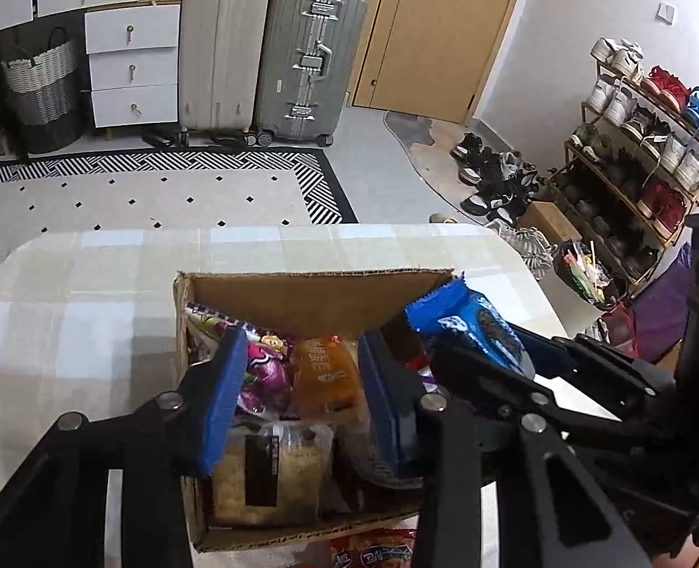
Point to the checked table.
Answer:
(88, 300)

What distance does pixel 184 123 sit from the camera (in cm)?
132.6

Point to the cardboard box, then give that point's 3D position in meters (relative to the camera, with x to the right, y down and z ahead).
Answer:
(312,300), at (-0.029, 0.013, 0.268)

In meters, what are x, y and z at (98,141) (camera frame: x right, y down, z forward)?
(-1.261, -0.711, 1.297)

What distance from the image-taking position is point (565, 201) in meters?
1.67

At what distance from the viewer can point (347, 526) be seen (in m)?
0.16

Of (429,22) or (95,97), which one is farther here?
(429,22)

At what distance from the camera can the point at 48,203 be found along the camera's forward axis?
3.259 ft

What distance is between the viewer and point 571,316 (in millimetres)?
969

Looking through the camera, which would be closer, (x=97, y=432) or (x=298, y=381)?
(x=97, y=432)

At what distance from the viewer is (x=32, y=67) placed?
0.77 meters

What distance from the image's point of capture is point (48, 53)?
78.9 cm

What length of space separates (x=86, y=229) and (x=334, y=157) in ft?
4.02

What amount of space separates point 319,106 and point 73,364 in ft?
4.97

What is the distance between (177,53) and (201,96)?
0.777 ft

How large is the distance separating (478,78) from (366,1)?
5.896 feet

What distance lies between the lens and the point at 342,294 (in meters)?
0.27

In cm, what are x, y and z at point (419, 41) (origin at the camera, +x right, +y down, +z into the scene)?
(57.8, -172.6, 201.5)

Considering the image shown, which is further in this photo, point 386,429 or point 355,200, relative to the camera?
point 355,200
